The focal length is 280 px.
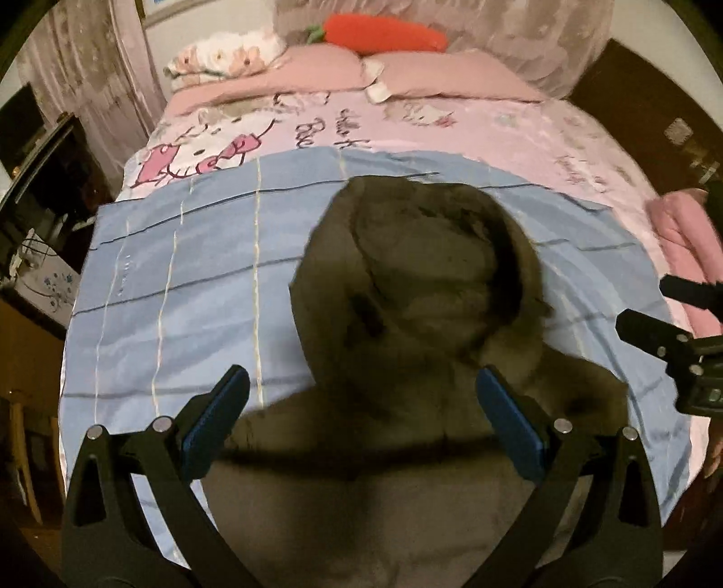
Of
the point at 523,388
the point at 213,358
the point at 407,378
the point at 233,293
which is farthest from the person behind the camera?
the point at 233,293

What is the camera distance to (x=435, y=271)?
1.004 feet

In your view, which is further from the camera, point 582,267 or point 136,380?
point 582,267

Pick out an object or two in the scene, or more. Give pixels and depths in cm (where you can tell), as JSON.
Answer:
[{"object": "bed", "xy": [519, 135], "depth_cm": 61.6}, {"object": "orange carrot toy", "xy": [384, 27]}, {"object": "big brown hooded coat", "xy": [406, 316], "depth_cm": 28.7}, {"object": "blue checked sheet", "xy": [180, 281], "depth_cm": 37.4}, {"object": "pink pillows", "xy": [316, 73], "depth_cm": 65.8}]

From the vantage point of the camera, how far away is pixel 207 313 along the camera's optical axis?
1.147 ft

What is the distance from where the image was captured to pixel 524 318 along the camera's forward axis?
0.860 feet

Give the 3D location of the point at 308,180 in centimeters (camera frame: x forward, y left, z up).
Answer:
(46.7, 9.5, 19.1)

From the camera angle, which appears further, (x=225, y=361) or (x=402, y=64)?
(x=402, y=64)

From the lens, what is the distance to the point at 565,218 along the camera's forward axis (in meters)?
0.458

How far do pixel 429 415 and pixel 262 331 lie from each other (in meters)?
0.227

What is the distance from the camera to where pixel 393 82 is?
64.6cm

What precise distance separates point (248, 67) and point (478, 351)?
895mm

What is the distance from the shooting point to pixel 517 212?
45.5 cm

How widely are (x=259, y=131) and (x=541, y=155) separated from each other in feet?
2.409

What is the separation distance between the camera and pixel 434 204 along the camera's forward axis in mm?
356

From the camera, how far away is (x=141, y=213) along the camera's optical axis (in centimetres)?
44.8

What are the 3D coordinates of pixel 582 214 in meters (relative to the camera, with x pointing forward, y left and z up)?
(0.470, -0.502, 0.167)

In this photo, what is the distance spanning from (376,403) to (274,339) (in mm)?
154
